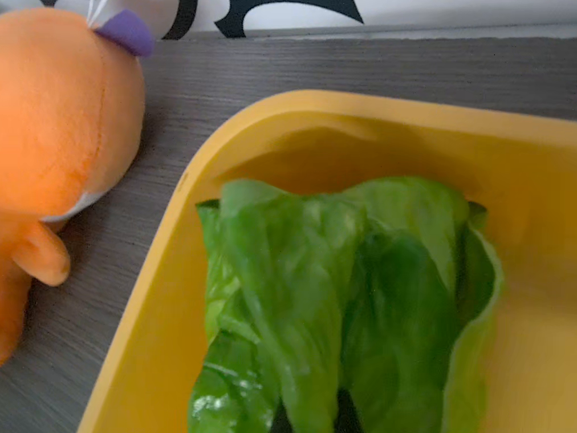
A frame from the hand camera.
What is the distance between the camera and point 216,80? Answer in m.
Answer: I'd say 0.259 metres.
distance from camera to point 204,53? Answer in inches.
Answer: 10.6 inches from the camera.
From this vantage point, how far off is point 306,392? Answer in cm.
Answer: I'd estimate 7.6 centimetres.
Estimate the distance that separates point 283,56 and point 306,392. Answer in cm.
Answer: I'd say 20.6 centimetres.
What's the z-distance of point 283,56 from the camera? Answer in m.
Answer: That's 0.238 metres.
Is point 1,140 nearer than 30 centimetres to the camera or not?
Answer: Yes.
